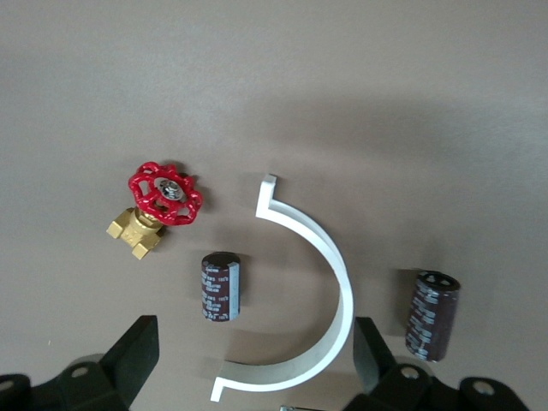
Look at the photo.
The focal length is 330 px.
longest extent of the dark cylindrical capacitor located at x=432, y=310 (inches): 2.6
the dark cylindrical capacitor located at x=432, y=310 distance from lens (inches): 9.3
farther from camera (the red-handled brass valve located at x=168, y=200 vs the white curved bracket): white curved bracket
